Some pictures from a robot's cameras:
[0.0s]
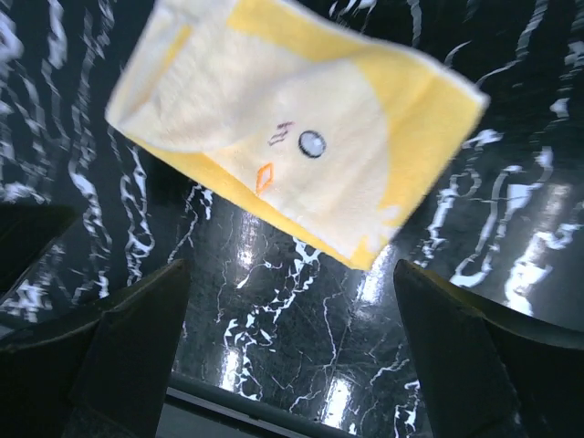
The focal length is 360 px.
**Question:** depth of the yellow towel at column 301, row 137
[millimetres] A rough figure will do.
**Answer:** 257

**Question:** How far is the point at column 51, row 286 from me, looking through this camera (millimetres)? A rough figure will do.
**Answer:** 376

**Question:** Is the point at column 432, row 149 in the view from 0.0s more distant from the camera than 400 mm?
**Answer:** nope

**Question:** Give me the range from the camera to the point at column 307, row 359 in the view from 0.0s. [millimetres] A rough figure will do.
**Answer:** 329

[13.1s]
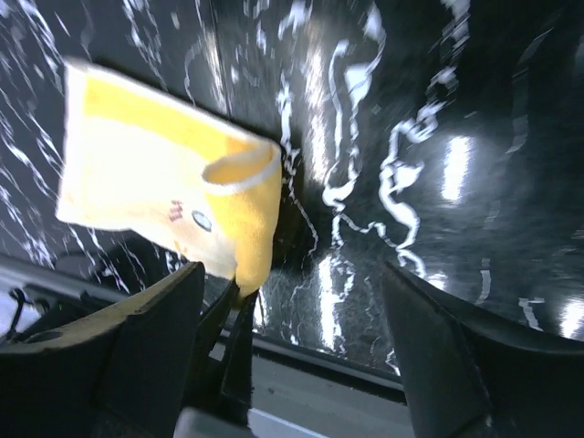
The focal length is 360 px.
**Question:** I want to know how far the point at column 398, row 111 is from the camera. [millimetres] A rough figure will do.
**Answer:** 199

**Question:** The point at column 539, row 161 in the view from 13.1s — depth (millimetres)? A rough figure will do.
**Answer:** 184

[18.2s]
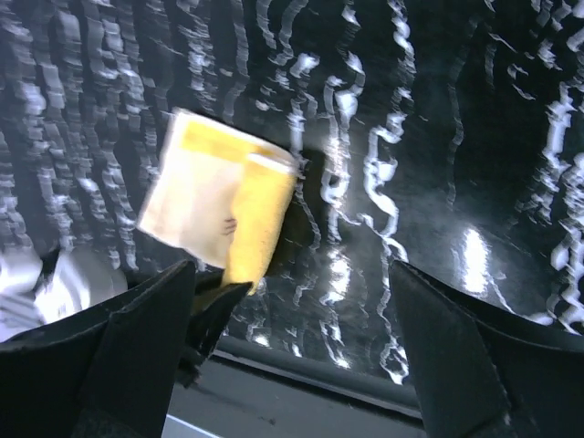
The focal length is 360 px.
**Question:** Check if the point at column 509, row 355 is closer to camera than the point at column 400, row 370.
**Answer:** yep

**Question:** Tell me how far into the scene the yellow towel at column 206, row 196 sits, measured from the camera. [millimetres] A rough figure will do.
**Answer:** 361

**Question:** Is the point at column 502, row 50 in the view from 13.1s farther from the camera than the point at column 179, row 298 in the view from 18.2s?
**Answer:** yep

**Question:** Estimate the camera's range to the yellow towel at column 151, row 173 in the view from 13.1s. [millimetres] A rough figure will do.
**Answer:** 283

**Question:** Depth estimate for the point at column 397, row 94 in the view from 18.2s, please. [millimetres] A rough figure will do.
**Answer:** 269

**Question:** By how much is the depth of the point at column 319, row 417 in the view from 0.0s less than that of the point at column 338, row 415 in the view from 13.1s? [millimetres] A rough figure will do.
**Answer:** 53

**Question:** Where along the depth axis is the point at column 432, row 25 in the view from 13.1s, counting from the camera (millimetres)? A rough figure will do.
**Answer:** 171

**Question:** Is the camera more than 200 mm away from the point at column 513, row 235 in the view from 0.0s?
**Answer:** yep

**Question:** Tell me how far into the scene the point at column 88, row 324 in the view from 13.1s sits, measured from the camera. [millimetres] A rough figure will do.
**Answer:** 85

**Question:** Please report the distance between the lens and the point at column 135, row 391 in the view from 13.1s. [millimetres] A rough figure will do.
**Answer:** 86

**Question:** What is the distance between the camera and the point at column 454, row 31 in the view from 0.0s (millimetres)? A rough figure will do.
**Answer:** 237

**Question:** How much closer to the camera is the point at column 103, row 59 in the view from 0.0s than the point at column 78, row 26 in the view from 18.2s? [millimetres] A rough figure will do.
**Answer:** 109

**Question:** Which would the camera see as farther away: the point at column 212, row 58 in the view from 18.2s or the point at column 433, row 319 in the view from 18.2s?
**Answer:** point at column 212, row 58 in the view from 18.2s

